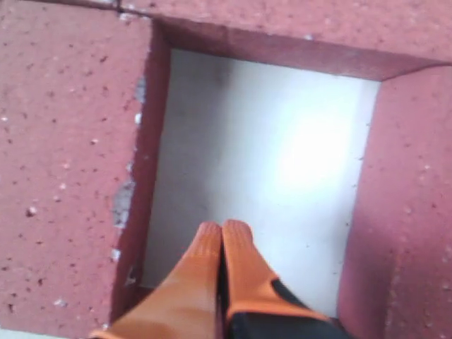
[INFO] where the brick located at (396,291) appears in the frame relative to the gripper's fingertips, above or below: below
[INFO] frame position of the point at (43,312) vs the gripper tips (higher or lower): lower
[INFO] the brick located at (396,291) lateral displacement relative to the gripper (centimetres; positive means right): 6.1
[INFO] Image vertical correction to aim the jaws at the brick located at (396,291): down
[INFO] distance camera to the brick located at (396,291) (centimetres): 12.4
